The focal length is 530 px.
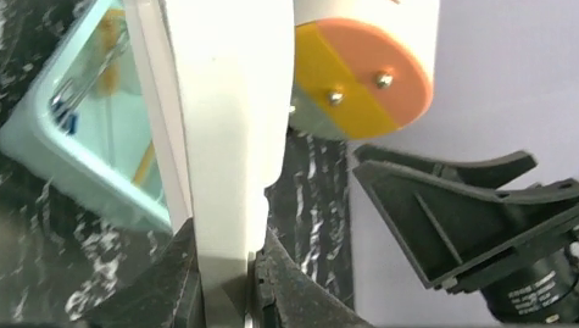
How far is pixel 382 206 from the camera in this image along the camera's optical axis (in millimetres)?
319

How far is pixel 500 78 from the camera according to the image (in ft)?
2.835

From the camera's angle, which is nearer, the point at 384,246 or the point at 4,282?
the point at 4,282

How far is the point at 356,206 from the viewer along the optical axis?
969 mm

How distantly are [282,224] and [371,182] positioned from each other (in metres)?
0.498

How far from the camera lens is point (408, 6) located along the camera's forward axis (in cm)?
66.8

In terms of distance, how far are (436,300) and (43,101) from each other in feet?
2.284

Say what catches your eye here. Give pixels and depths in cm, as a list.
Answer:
- white storage-box lid [206,54]: 6.4 cm

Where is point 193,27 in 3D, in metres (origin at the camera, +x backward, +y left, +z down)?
(-0.063, 0.012, -0.016)

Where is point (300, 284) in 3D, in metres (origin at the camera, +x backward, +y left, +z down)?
(-0.098, -0.002, 0.022)

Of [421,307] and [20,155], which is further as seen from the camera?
[421,307]

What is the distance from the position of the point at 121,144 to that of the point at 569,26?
0.669m

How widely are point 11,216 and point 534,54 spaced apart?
0.763m

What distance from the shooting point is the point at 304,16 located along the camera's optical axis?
0.646 metres

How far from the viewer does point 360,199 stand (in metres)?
0.967

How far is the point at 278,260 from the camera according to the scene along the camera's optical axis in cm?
11.2

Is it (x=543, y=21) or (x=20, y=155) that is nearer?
(x=20, y=155)

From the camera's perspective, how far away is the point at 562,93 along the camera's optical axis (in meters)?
0.807
